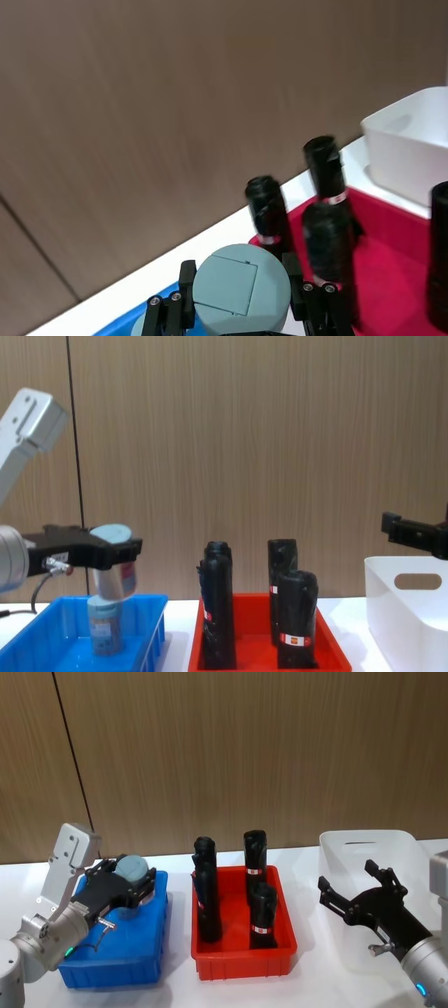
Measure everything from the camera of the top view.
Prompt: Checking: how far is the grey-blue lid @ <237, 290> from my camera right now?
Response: 6.2 inches

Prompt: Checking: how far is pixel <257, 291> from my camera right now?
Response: 6.1 inches

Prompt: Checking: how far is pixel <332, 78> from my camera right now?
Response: 23.9 inches

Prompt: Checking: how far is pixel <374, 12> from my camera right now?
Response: 23.9 inches

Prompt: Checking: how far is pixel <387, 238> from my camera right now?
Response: 15.9 inches

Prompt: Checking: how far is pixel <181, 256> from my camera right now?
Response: 20.3 inches

